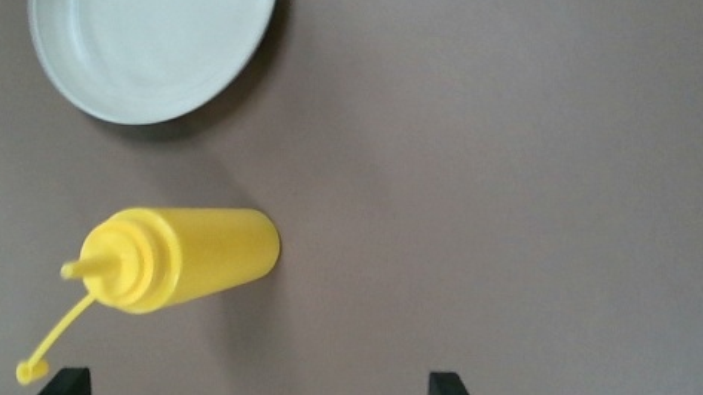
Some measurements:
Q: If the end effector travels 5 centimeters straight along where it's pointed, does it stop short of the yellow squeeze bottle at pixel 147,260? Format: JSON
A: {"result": true}
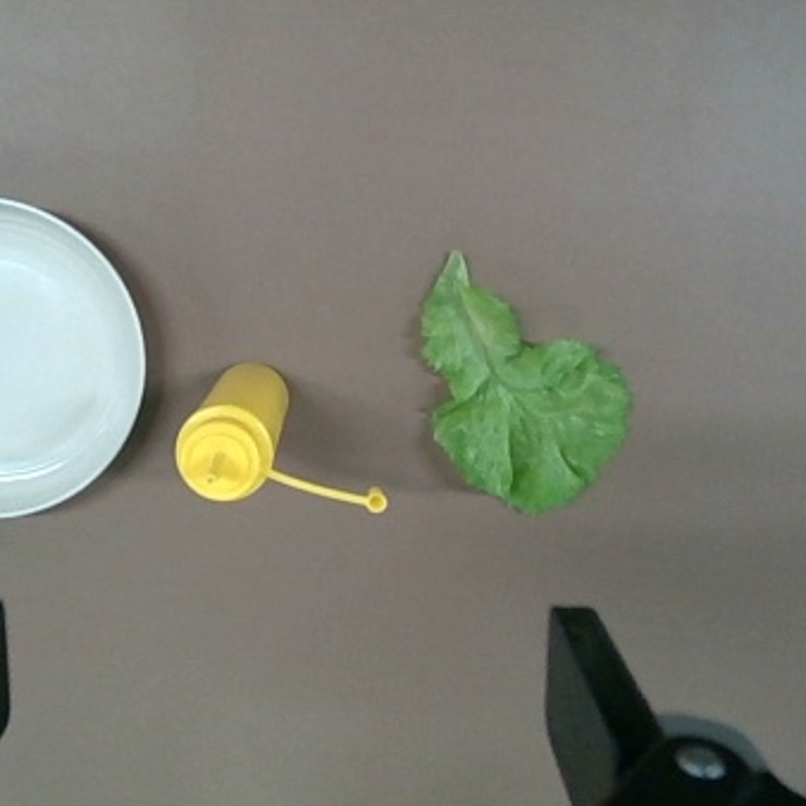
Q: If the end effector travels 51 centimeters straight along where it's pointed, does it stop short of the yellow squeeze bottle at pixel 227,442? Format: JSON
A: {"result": false}
